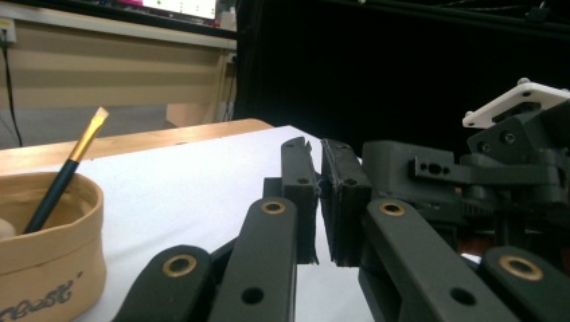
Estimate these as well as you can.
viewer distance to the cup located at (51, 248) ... 15 centimetres.
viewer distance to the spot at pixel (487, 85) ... 91 centimetres.
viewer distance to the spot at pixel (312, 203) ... 8 centimetres.
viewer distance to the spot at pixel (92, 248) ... 17 centimetres.
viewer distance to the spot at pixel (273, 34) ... 140 centimetres.
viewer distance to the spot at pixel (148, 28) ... 141 centimetres.
